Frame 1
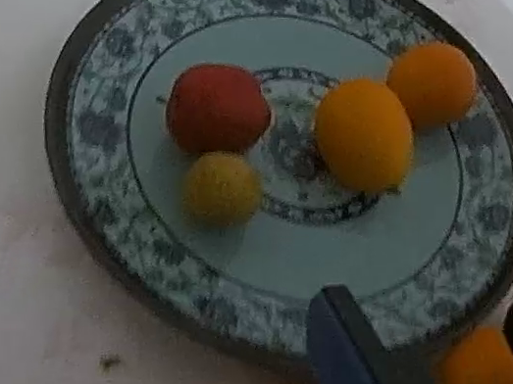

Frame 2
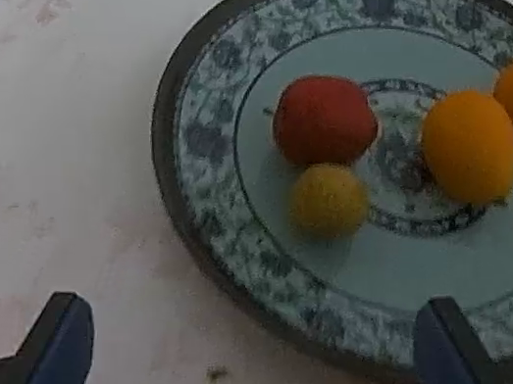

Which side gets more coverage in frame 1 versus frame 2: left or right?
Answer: right
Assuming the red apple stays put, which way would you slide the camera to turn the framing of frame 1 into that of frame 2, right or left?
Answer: left
